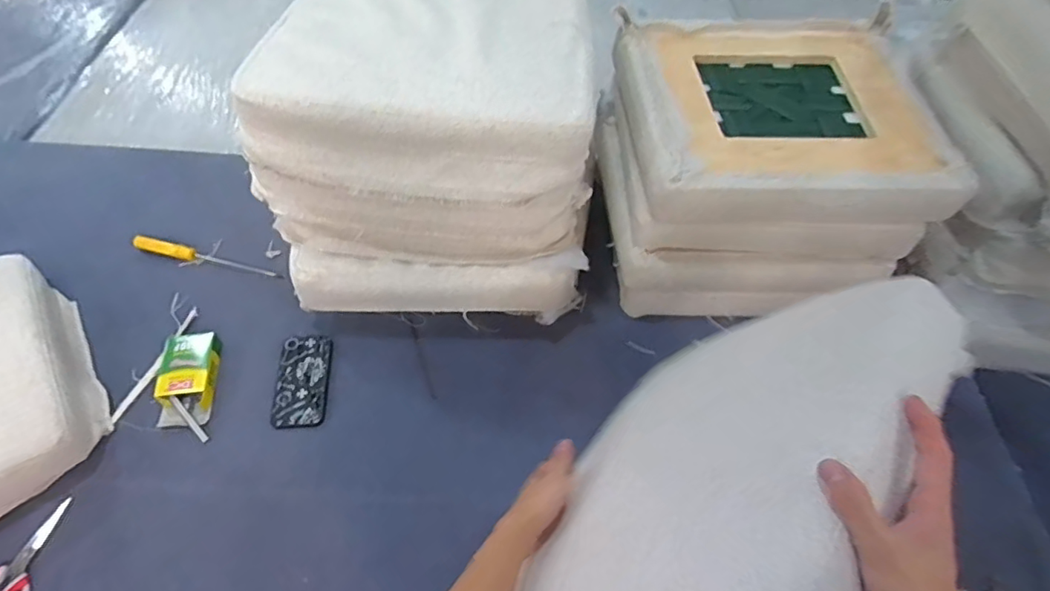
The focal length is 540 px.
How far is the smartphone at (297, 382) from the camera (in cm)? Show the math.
Edges: (307, 335), (296, 429)
Physical size parallel to the image plane ≈ 15.5 cm
Size in pixels = sqrt((307 - 296)^2 + (429 - 335)^2) = 95 px
Depth = focal length * physical size / size in pixels = 540 * 15.5 / 95 = 88.1 cm
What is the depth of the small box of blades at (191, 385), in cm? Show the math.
Edges: (195, 332), (178, 426)
Physical size parallel to the image plane ≈ 15.3 cm
Size in pixels = sqrt((195 - 178)^2 + (426 - 332)^2) = 96 px
Depth = focal length * physical size / size in pixels = 540 * 15.3 / 96 = 86.1 cm
